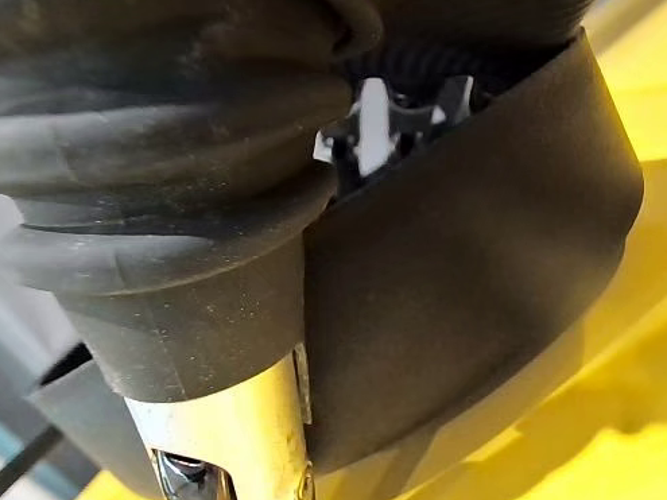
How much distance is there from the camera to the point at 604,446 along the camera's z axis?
0.334 feet

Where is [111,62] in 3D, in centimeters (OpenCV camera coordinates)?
(-2.5, -2.1, 4.6)

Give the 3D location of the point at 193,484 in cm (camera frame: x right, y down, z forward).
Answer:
(-2.4, 4.1, 7.2)

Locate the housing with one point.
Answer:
(466, 266)

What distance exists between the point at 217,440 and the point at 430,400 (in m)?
0.061

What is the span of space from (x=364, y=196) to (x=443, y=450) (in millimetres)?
90

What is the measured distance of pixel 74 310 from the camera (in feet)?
0.205

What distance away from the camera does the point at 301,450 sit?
82mm

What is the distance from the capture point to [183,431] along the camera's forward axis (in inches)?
2.68

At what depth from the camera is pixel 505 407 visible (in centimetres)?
12.3

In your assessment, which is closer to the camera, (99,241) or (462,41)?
(99,241)

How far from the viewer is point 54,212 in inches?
2.21

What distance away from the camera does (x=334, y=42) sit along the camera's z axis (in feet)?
0.215

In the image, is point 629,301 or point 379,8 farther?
point 629,301

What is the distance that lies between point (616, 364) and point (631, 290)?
0.072 feet

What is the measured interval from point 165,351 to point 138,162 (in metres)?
0.029

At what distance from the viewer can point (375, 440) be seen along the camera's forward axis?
0.106m
